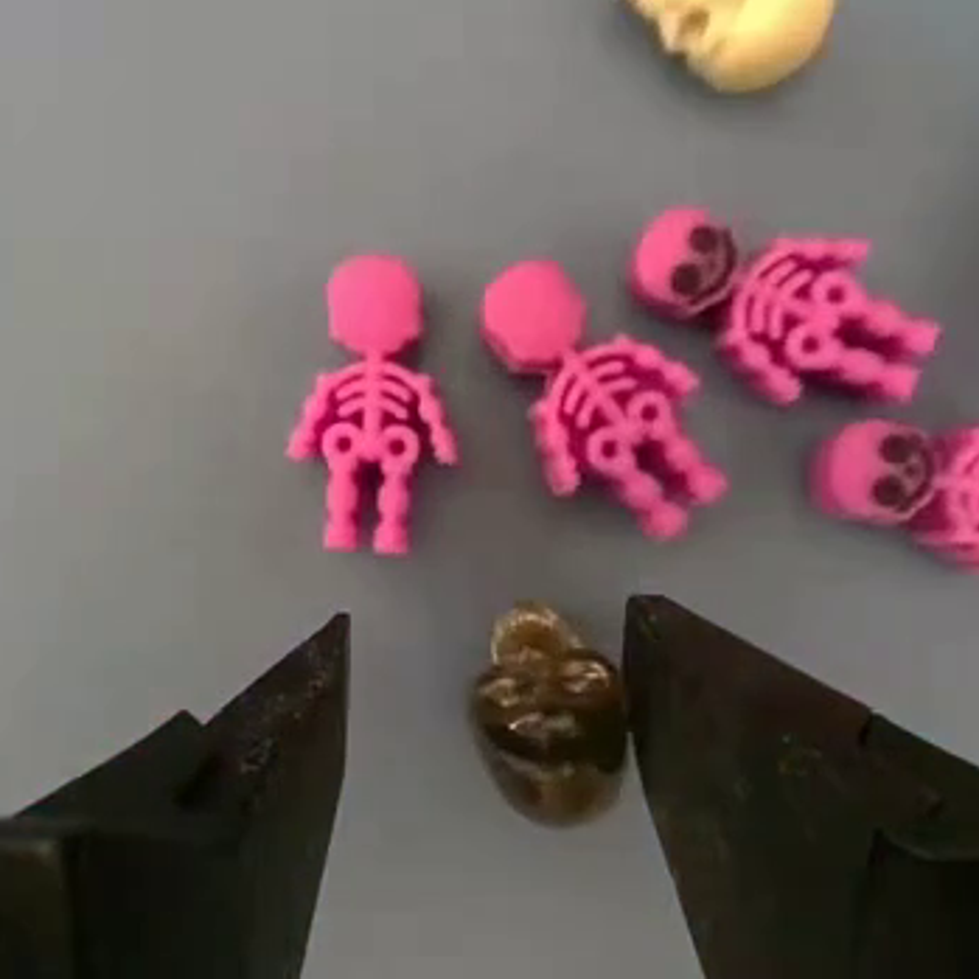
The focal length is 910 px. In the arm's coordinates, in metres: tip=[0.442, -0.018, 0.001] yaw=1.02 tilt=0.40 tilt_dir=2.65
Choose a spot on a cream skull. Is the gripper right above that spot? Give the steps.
Cream skull: at (727, 21)
Spot straight below the gripper: (464, 640)
Gap right in the image ≈ 0.030 m
Gap up in the image ≈ 0.070 m
Image right, in the arm's axes = (cos(yaw), sin(yaw)) = (cos(1.02), sin(1.02)) = (0.523, 0.852)
Image up, in the arm's axes = (-sin(yaw), cos(yaw)) = (-0.852, 0.523)
Move = gap right × image right + gap up × image up = 0.030 × (0.523, 0.852) + 0.070 × (-0.852, 0.523) = (-0.044, 0.062) m
Target = tip + move = (0.442, -0.018) + (-0.044, 0.062) = (0.398, 0.044) m
Length of the move = √((-0.044)² + 0.062²) = 0.076 m
Lined up (within 0.02 m)? 0.076 ≥ 0.02, so no
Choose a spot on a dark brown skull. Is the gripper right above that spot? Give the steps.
Dark brown skull: at (545, 713)
Spot straight below the gripper: (464, 640)
Gap right in the image ≈ 0.009 m
Gap up in the image ≈ -0.006 m
Image right, in the arm's axes = (cos(yaw), sin(yaw)) = (cos(1.02), sin(1.02)) = (0.523, 0.852)
Image up, in the arm's axes = (-sin(yaw), cos(yaw)) = (-0.852, 0.523)
Move = gap right × image right + gap up × image up = 0.009 × (0.523, 0.852) + (-0.006) × (-0.852, 0.523) = (0.010, 0.005) m
Target = tip + move = (0.442, -0.018) + (0.010, 0.005) = (0.452, -0.013) m
Length of the move = √(0.010² + 0.005²) = 0.011 m
Lined up (within 0.02 m)? 0.011 < 0.02, so yes
